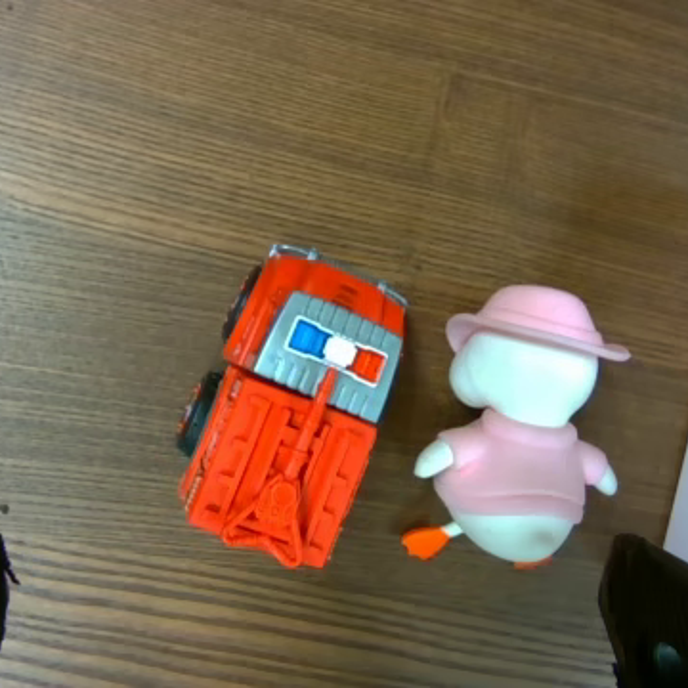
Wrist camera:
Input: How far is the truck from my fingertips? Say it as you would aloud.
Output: Eighty-six millimetres.
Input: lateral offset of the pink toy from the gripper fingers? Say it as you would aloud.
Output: Seventy-three millimetres right.
